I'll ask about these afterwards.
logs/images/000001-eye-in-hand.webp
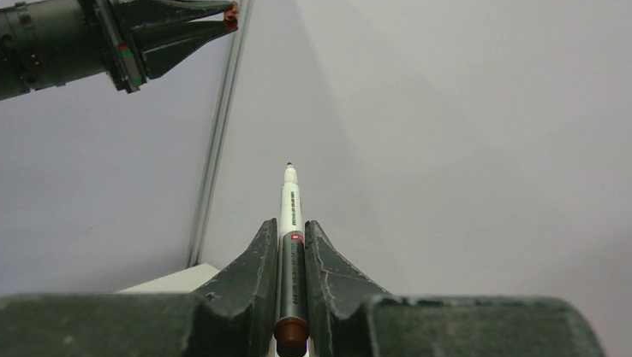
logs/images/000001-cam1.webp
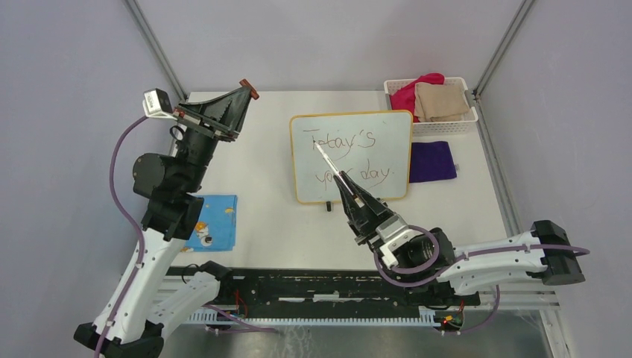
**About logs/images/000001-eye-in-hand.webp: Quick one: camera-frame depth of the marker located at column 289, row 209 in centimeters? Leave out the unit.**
16.3

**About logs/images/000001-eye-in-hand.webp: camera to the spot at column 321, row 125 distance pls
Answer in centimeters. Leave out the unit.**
86.0

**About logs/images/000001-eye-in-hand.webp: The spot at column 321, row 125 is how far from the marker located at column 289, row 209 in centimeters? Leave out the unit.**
71.1

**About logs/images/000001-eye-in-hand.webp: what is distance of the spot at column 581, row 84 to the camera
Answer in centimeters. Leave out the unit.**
64.2

